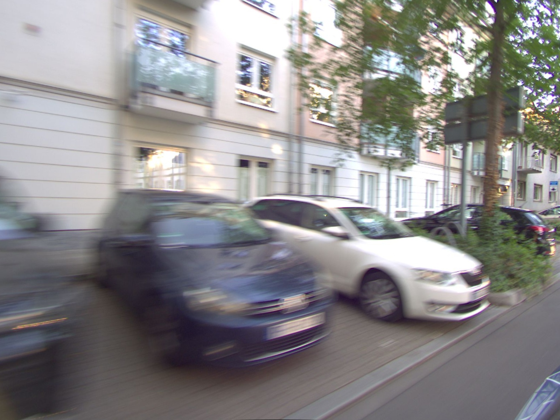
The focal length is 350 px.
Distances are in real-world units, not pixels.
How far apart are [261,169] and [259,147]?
72cm

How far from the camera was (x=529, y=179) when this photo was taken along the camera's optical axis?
28.9 meters

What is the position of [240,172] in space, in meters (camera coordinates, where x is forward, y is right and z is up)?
(10.28, -1.17, 1.08)

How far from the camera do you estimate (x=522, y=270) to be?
6199 millimetres

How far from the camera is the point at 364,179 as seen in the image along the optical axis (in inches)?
562

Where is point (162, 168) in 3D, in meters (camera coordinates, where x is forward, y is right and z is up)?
(8.66, -2.94, 1.00)

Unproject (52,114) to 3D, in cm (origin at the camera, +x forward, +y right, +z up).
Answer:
(692, -456, 183)

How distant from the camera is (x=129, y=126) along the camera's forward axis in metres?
7.95

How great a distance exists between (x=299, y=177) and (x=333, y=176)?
1.96 metres

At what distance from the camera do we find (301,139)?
37.3 feet

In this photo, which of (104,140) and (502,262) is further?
(104,140)

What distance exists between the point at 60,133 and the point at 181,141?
103 inches

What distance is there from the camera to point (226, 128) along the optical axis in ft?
31.6

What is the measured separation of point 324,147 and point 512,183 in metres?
21.1

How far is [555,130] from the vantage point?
15.2 m

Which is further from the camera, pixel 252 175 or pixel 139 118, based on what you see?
pixel 252 175

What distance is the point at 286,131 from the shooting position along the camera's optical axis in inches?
433

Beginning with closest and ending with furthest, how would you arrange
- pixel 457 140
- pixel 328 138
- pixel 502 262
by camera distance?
pixel 502 262, pixel 457 140, pixel 328 138

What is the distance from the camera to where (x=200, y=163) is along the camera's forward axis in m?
9.14

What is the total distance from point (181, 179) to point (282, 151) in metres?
3.43

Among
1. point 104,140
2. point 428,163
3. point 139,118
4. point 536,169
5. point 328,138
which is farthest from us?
point 536,169

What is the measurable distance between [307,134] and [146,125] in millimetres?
5415

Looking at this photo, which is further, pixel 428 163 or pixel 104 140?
pixel 428 163
